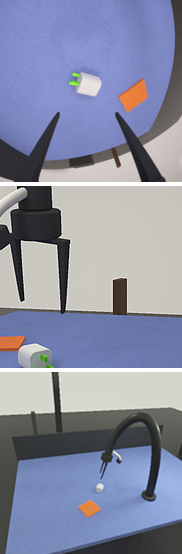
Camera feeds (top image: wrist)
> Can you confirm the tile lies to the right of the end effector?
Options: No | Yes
Yes
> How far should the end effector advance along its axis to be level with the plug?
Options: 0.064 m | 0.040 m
0.064 m
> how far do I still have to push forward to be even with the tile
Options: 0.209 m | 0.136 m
0.136 m
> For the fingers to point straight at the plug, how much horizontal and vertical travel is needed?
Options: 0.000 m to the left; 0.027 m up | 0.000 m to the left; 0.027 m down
0.000 m to the left; 0.027 m up
